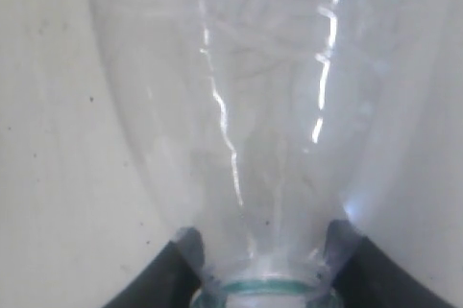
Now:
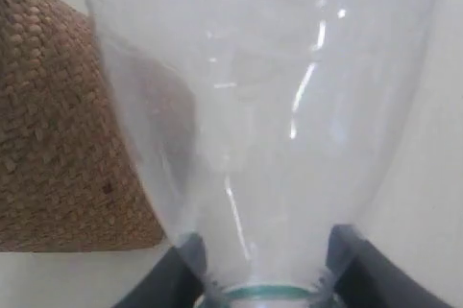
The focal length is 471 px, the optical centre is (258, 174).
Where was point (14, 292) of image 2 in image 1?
out of view
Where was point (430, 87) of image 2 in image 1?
out of view
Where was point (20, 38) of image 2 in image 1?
out of view
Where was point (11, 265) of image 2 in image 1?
out of view
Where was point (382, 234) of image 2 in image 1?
out of view
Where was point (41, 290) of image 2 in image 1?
out of view
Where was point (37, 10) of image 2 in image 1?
out of view
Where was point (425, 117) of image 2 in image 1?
out of view
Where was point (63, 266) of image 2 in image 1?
out of view
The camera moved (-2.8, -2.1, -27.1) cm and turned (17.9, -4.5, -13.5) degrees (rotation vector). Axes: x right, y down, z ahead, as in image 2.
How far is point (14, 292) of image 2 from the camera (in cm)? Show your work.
Same point in image 1: out of view, so can't triangulate
Depth by eye ≈ 55.2 cm
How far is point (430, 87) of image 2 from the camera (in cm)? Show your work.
Same point in image 1: out of view, so can't triangulate
Depth by eye ≈ 38.2 cm
